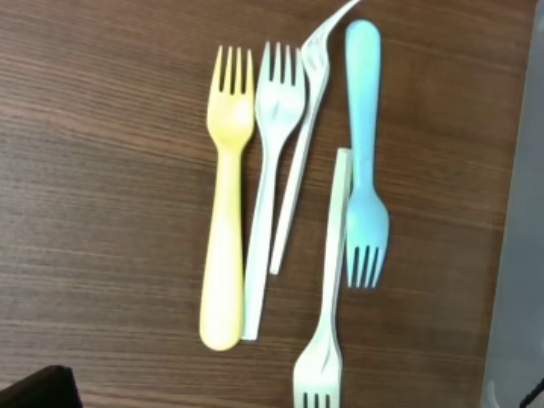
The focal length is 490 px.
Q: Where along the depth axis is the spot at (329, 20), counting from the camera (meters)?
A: 0.293 m.
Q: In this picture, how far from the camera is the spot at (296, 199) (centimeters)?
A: 27.4 cm.
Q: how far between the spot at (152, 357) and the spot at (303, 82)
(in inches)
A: 6.5 in.
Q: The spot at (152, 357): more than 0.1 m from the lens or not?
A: Yep.
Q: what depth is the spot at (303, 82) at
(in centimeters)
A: 27.6 cm.
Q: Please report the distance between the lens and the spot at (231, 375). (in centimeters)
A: 25.7 cm.
